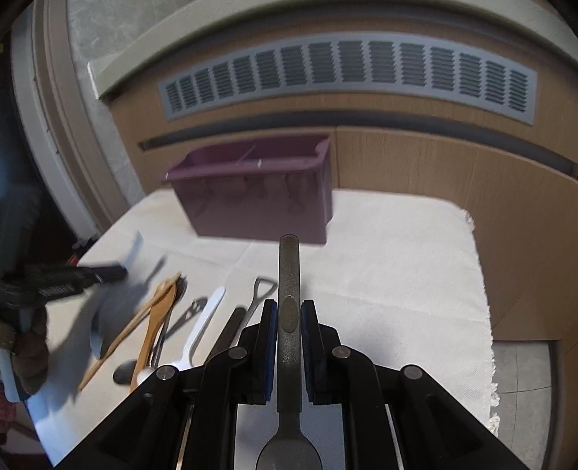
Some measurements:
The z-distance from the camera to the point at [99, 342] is 191 millimeters.
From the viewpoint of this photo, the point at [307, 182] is 207 millimeters away.
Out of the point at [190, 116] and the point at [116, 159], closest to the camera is the point at [190, 116].
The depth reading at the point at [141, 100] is 351 millimeters.
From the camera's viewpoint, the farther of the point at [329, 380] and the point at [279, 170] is the point at [279, 170].
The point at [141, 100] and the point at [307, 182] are 413 millimeters apart.
